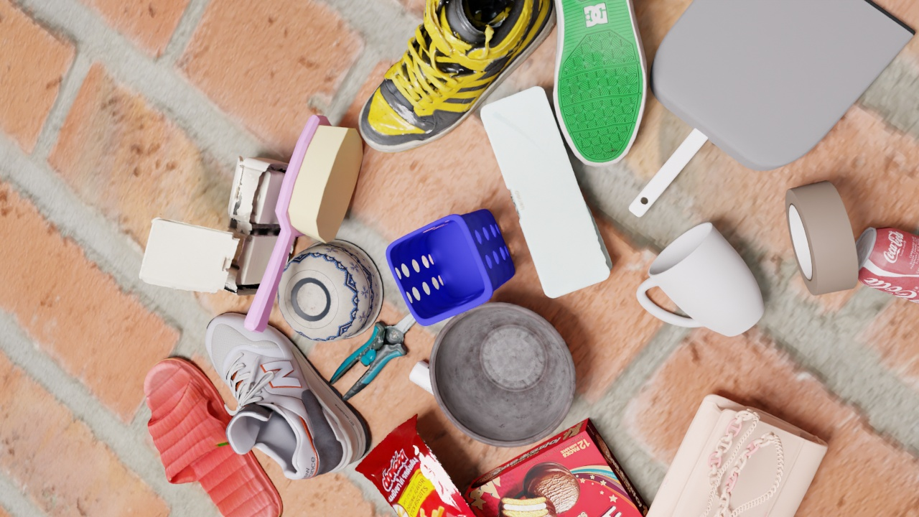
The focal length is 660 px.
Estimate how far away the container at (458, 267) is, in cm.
64.2
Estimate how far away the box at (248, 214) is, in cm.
67.0
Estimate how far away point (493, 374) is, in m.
0.634
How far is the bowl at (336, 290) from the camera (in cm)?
72.0
